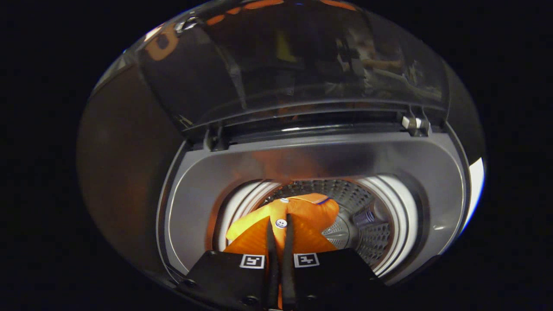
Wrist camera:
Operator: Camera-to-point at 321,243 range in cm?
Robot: 7.9
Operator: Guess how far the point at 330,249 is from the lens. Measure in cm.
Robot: 7.1
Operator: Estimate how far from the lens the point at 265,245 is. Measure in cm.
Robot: 8.1
